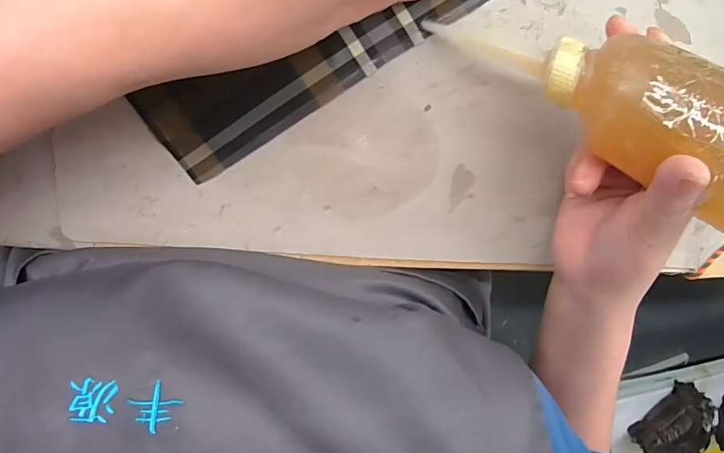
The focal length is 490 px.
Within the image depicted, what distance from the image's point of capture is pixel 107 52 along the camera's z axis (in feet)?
0.419

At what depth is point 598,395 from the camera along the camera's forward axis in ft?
0.880

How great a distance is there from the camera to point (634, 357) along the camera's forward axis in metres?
2.063

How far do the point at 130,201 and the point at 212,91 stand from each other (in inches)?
2.78

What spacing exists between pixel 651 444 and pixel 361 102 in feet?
5.865

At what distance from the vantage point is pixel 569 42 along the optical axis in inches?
7.19

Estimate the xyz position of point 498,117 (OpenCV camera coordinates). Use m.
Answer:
(0.072, -0.056, 0.245)

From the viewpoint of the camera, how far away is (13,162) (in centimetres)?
20.0

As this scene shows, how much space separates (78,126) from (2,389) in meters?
0.131

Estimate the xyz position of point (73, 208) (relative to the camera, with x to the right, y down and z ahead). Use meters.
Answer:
(-0.146, -0.009, 0.220)

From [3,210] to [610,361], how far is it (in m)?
0.351

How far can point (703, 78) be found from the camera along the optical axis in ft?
0.490

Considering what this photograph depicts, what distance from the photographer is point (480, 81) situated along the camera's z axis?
23.5cm

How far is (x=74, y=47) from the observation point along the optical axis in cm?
12.2

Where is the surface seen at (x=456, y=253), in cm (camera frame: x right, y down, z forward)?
(5.3, 1.5, 27.3)

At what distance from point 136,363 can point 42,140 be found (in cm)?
12.9

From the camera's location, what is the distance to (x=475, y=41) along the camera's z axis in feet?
0.738

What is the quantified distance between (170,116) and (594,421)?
1.017ft
